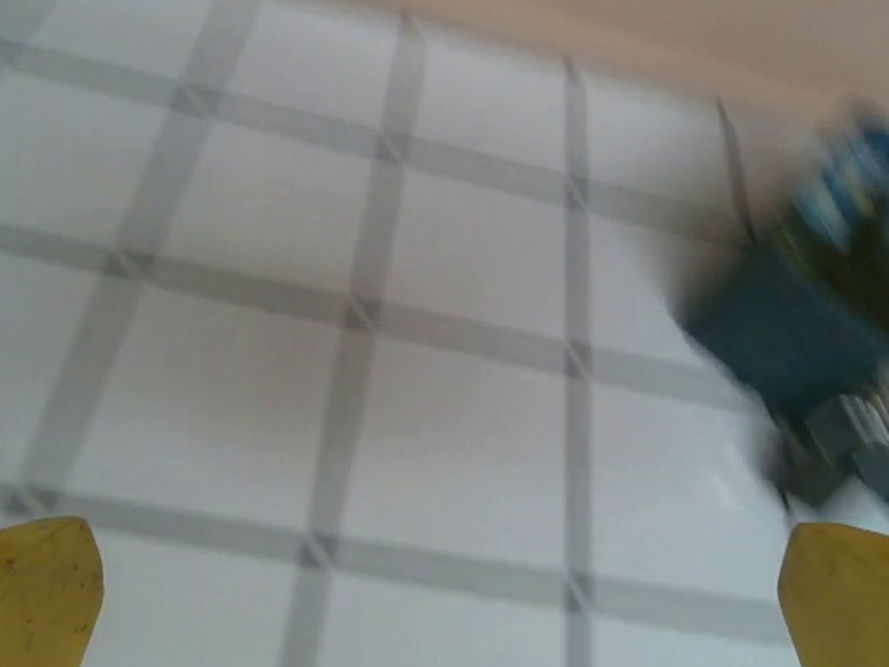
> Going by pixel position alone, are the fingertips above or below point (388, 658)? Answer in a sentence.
The fingertips appear above point (388, 658) in the photo.
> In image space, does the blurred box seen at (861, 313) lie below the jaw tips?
No.
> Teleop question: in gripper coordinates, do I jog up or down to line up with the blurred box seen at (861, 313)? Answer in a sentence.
For pointing at the blurred box seen at (861, 313), the required vertical shift in the end effector's frame is down.
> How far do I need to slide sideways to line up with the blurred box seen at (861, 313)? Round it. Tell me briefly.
Roughly 17 cm right for the blurred box seen at (861, 313).
